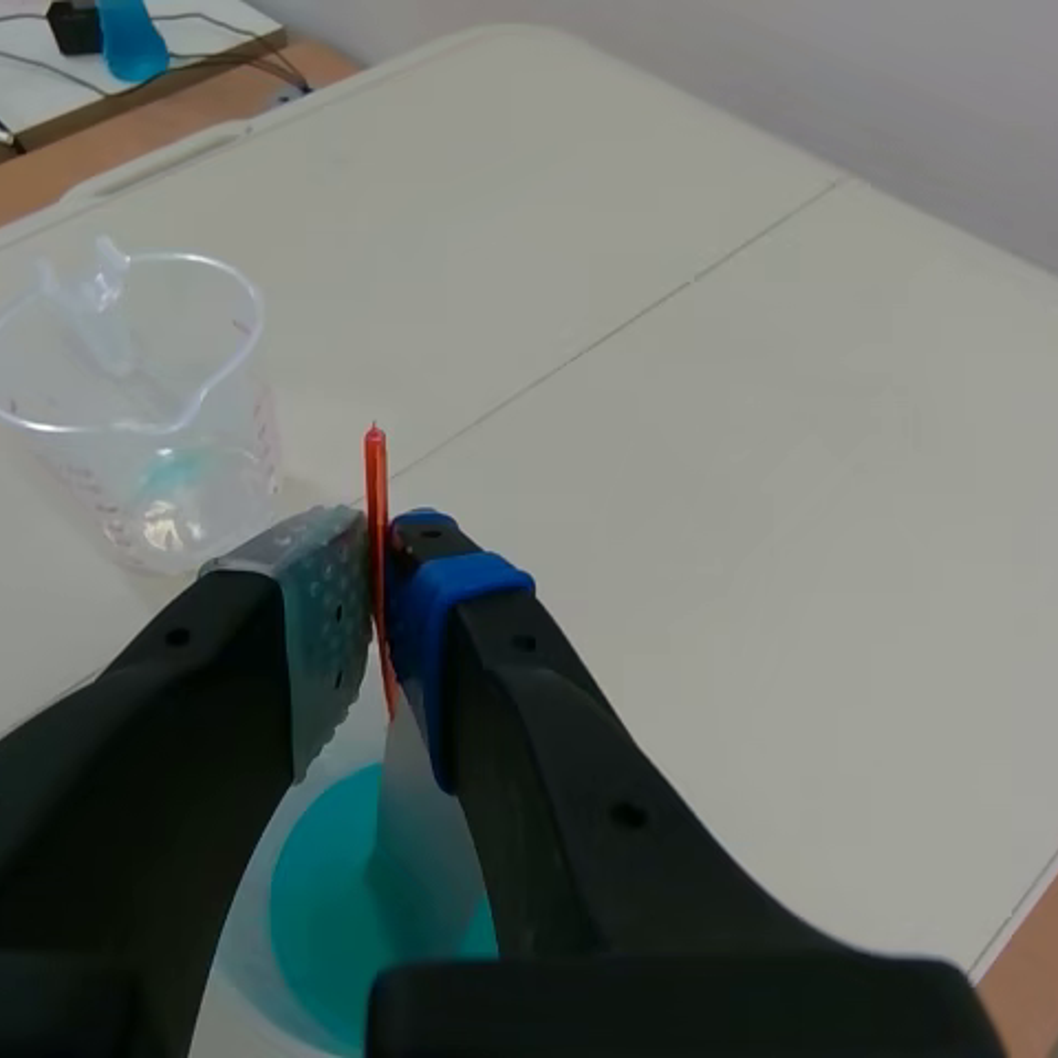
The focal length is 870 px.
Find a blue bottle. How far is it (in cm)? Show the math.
Location: (135, 54)
Endpoints: (104, 43), (159, 36)
Apparent span = √((159 - 104)² + (43 - 36)²) = 55 px
Physical span ≈ 5.9 cm
Distance from the camera = focal length · physical span / apparent span = 870 · 5.9 / 55 = 93.3 cm
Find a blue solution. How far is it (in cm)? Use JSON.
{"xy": [331, 924], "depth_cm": 24.2}
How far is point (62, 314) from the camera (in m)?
0.306
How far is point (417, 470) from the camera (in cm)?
35.7
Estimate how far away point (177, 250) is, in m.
0.441
